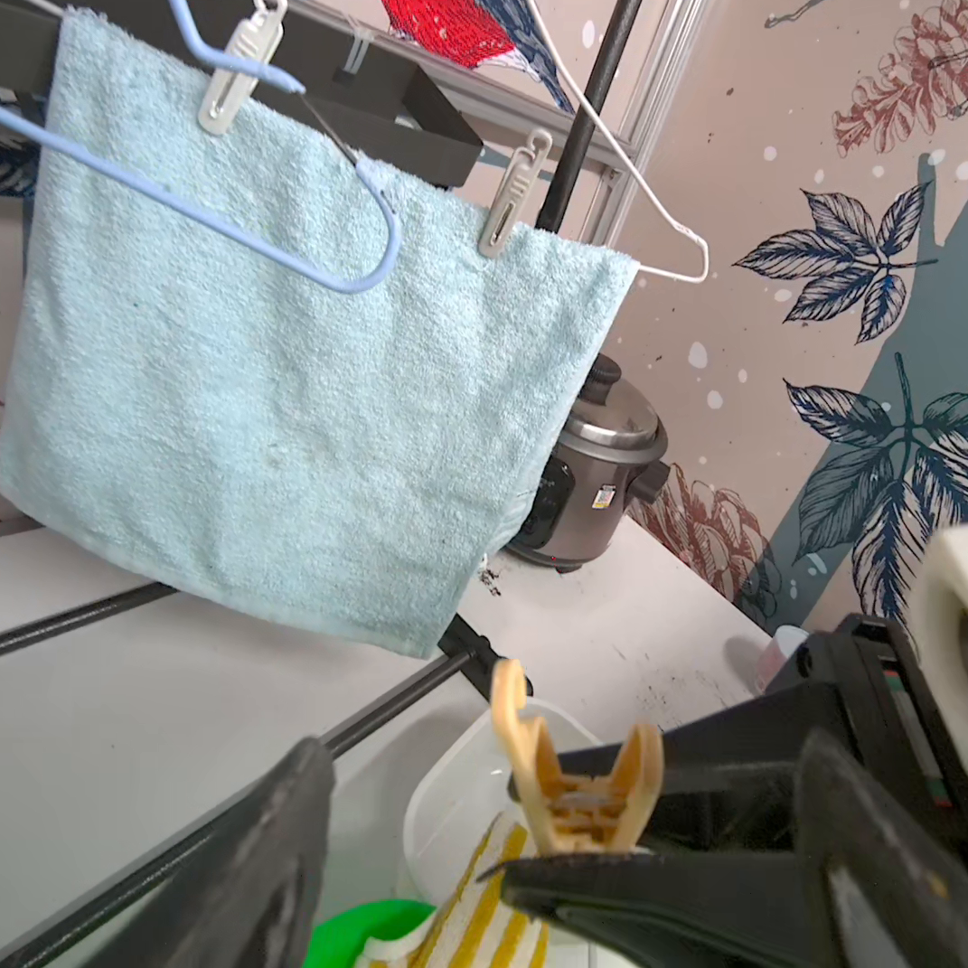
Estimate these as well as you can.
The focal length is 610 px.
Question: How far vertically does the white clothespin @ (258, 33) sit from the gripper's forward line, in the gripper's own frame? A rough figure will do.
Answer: 4 in up

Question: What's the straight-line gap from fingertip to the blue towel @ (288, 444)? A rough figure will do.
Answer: about 14 in

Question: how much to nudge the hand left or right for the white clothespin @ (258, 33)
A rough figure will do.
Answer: 5 in to the left

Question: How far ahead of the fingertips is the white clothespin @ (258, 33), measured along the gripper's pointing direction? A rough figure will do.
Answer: about 10 in

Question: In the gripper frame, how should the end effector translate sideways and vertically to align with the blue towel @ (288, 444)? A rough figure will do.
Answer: 7 in to the left and 4 in down

